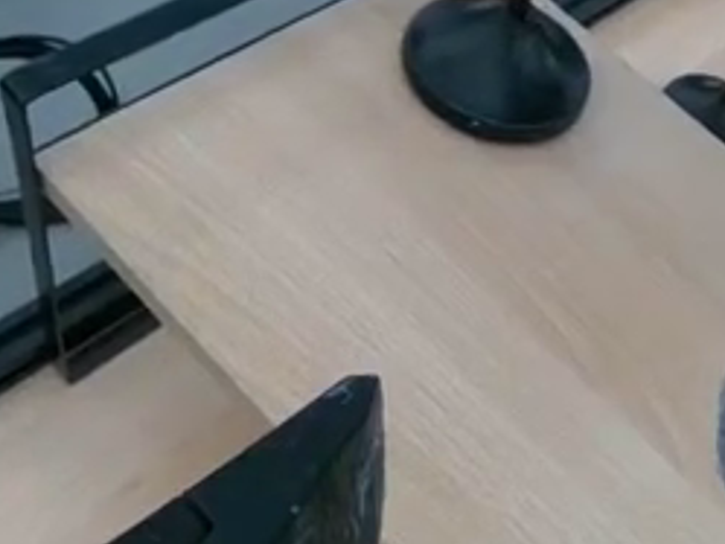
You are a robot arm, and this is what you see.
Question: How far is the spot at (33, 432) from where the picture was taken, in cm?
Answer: ~38.6 centimetres.

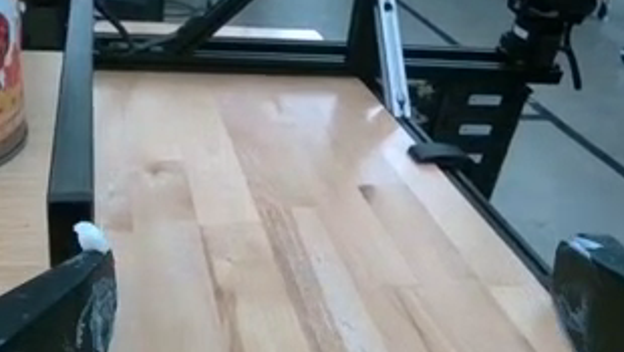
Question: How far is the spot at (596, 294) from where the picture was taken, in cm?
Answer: ~9.9 centimetres.

